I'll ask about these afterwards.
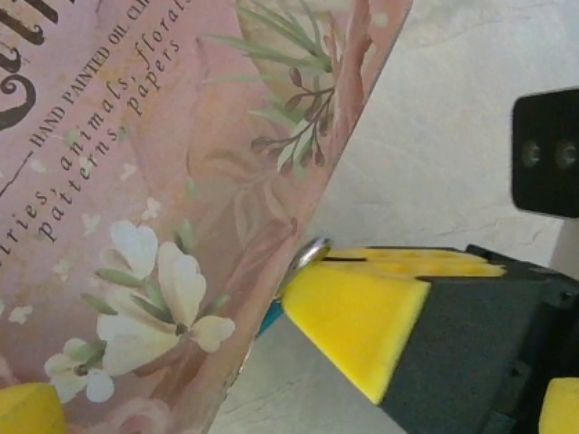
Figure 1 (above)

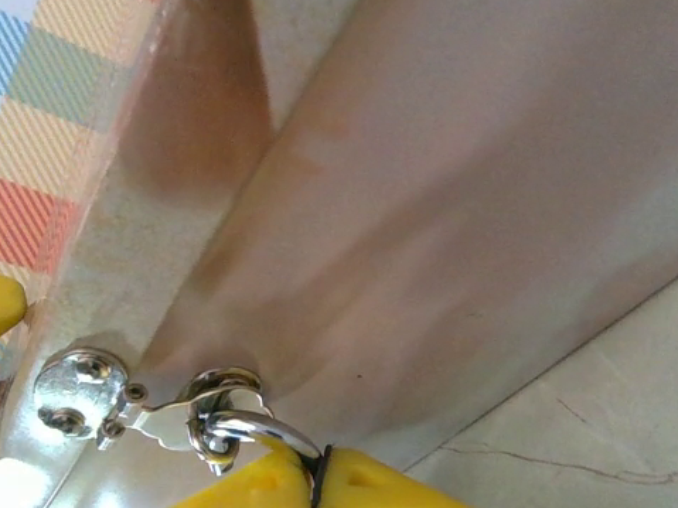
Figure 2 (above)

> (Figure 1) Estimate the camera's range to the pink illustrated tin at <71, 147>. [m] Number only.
0.102
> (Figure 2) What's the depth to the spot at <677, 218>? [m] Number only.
0.085
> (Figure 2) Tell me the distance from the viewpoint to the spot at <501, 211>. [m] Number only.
0.080
